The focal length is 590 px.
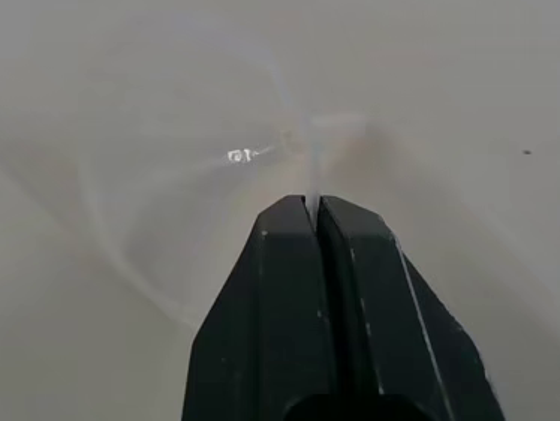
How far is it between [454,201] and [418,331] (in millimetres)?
107

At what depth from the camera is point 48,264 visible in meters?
0.14

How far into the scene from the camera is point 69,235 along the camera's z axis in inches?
5.71

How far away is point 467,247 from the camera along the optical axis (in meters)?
0.15

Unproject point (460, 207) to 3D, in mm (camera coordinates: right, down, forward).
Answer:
(49, -1, 163)

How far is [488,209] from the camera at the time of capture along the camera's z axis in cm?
16.3

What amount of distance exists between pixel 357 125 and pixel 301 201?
0.346 feet

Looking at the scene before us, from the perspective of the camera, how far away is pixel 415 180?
0.17m

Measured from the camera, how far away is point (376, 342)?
6.2cm

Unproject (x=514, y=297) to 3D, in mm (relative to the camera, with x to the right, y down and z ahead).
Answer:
(55, 20, 141)

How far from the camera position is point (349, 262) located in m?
0.07

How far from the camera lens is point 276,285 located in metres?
0.07

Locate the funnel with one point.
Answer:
(202, 140)
